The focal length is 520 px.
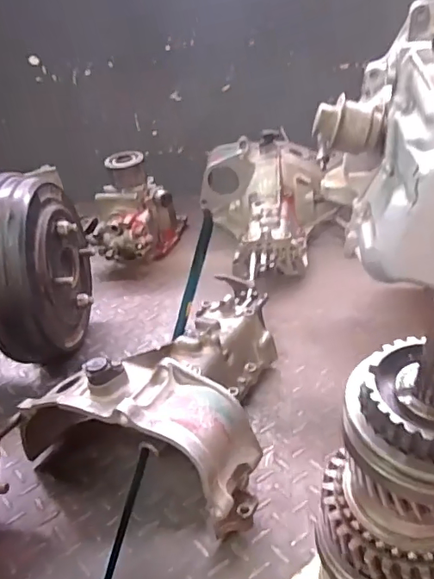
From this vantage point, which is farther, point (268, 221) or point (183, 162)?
point (183, 162)

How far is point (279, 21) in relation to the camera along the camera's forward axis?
2.178m

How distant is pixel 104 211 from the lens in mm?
1015

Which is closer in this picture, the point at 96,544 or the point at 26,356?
the point at 96,544

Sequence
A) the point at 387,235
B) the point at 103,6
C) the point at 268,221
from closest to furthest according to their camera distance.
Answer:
1. the point at 387,235
2. the point at 268,221
3. the point at 103,6

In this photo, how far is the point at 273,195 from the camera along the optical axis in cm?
103.2

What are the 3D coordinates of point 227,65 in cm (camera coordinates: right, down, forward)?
(4.7, -94.3, 230.4)

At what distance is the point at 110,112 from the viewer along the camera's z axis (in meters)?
2.501

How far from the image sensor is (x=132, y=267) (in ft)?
3.351

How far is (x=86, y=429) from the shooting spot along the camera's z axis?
66.8 centimetres

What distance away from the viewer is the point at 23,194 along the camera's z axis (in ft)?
2.317

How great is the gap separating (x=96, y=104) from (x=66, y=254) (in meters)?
1.913

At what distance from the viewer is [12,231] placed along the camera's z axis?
26.31 inches

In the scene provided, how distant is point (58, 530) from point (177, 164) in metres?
2.180

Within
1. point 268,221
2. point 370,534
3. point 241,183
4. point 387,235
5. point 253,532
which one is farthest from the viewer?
point 241,183

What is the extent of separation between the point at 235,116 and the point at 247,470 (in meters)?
2.112

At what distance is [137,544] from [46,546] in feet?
0.317

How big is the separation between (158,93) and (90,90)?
31.7 centimetres

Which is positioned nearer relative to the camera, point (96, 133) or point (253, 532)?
point (253, 532)

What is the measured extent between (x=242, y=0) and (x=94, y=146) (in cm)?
90.3

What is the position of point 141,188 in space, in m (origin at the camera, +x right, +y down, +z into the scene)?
(-0.142, -0.190, 1.013)

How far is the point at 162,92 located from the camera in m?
2.414

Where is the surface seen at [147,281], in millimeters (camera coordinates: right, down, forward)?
(-131, -14, 1003)
